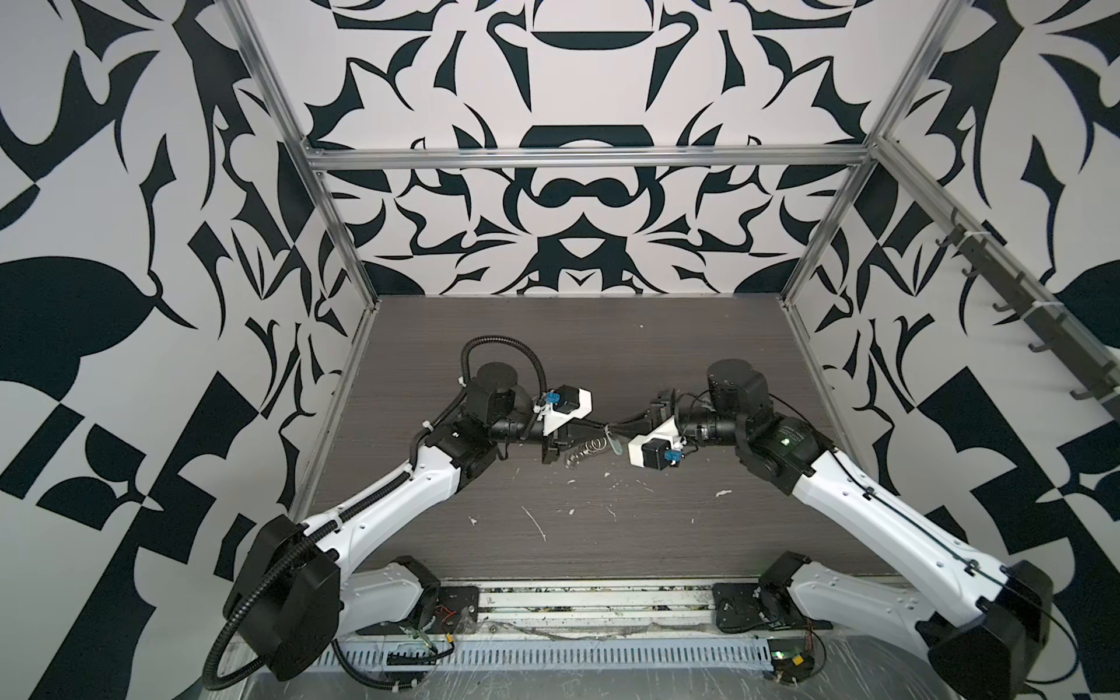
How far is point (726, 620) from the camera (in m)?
0.74
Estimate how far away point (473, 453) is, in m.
0.58
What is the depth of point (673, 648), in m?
0.72
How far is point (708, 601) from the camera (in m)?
0.77
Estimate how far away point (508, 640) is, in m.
0.73
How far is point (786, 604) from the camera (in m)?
0.66
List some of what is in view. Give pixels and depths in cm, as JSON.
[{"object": "white slotted cable duct", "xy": [552, 654], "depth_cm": 71.7}]
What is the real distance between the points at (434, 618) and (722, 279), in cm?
104.5
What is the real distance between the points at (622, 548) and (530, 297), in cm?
70.8
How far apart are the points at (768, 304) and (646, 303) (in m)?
0.34
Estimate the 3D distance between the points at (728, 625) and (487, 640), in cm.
40.0
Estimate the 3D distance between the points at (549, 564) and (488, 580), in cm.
11.1
